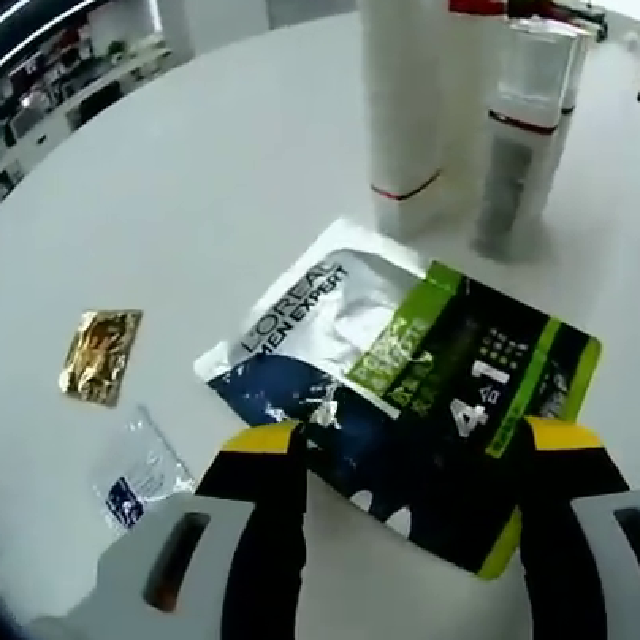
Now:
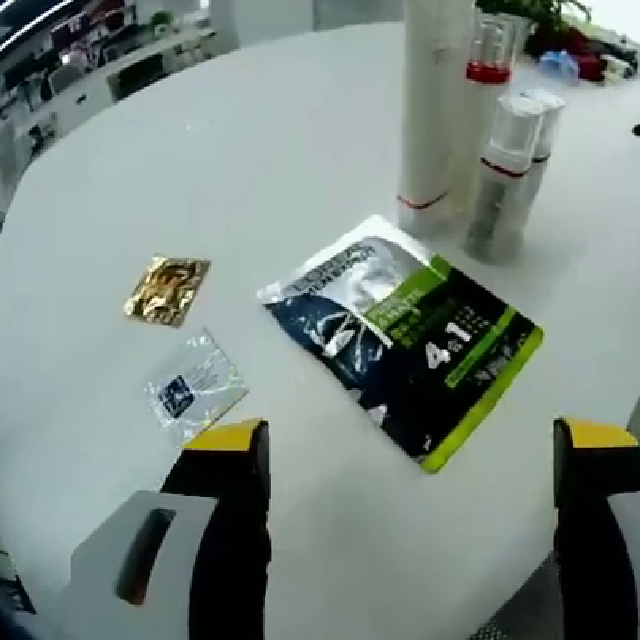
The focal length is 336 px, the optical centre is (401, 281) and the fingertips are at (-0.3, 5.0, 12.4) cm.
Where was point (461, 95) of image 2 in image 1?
[446, 31]
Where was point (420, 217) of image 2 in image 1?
[405, 211]
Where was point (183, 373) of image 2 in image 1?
[126, 473]
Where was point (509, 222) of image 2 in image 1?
[532, 203]
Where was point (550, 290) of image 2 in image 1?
[590, 285]
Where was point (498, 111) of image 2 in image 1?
[508, 41]
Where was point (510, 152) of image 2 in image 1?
[534, 98]
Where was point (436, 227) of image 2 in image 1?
[429, 222]
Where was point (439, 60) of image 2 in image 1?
out of view
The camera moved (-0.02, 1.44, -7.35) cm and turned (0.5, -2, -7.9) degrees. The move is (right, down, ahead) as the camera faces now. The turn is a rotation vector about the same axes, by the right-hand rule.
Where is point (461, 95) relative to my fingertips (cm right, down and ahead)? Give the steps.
Match in image 1: (446, 31)
Lens distortion: too large to triangulate
Depth by eye: about 18.9 cm
Right of the camera: about 3.8 cm
Down from the camera: about -11.8 cm
Offset = (right, down, depth) - fingertips = (3.8, -11.8, 18.9) - (-0.3, 5.0, 12.4) = (4.1, -16.8, 6.5) cm
Between the fingers? no
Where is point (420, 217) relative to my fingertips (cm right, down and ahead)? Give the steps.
Match in image 1: (405, 211)
Lens distortion: small
Corrected for the turn = (405, 211) rotated by (-0.5, 2, 7.9) degrees = (426, 216)
Parallax in x = 426 - 420 = 6 px, too small to triangulate
Depth by eye: about 24.5 cm
Right of the camera = (x - centre x) * depth / focal length = (420 - 401) * 24.5 / 336 = 1.4 cm
Down from the camera = (y - centre y) * depth / focal length = (217 - 281) * 24.5 / 336 = -4.7 cm
Offset = (right, down, depth) - fingertips = (1.4, -4.7, 24.5) - (-0.3, 5.0, 12.4) = (1.7, -9.7, 12.1) cm
Between the fingers? no
